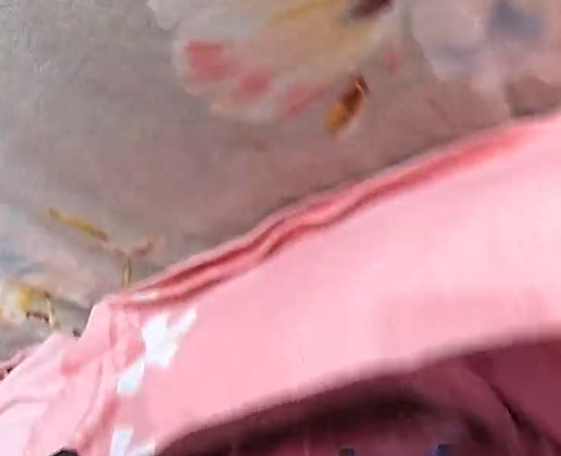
What's the z-distance of the surface at (356, 349) from the camera?
Options: 17.1 inches | 11.4 inches | 7.6 inches
Answer:
11.4 inches
Estimate the distance that separates the surface at (317, 181) and the surface at (95, 91).
Options: 11.6 inches | 7.8 inches
Answer:
7.8 inches
Determine whether the surface at (40, 169) is located at a distance greater than 7 inches from the camera.
Options: Yes | No
Answer:
Yes
Tell me how far into the scene the surface at (95, 91) sits, measured from the camera.
Options: 13.6 inches | 19.7 inches
Answer:
13.6 inches
The surface at (356, 349) to the surface at (254, 100), how far?
Options: 11.1 inches | 3.2 inches | 4.8 inches | 7.3 inches
Answer:
7.3 inches
